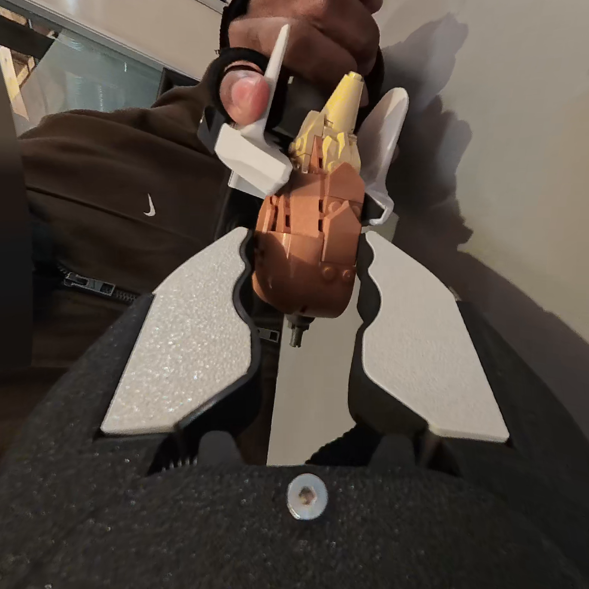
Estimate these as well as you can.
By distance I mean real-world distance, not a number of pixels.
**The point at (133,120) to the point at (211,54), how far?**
Roughly 265.3 centimeters.

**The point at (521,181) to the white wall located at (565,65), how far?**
Roughly 4.9 centimeters.

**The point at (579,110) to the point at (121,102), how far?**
Roughly 293.7 centimeters.

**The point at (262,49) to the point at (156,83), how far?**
Roughly 276.7 centimeters.

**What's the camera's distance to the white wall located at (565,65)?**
Roughly 12.4 centimeters.

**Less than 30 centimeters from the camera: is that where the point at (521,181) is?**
Yes.

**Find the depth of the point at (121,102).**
Roughly 237.4 centimeters.

